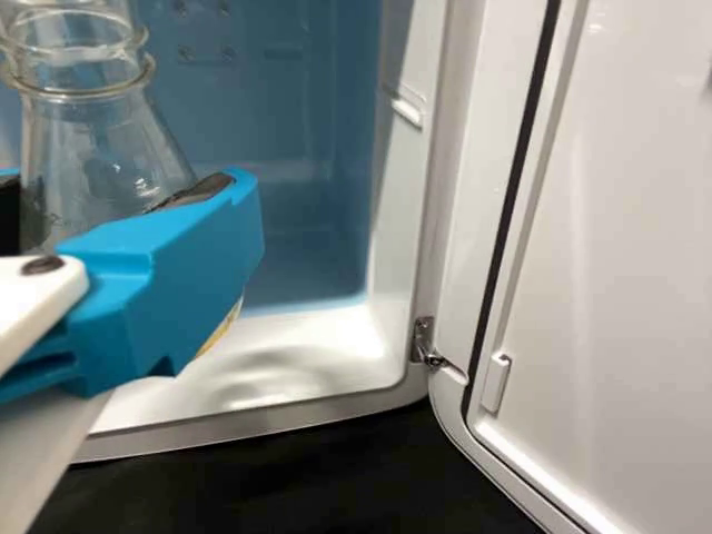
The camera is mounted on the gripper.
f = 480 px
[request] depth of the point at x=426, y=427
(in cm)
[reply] ~30.2 centimeters
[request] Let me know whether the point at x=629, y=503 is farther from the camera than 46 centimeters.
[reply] no
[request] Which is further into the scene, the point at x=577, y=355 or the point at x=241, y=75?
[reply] the point at x=241, y=75
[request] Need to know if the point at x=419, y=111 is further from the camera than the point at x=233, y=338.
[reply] no
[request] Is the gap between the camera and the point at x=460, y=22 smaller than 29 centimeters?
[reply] yes
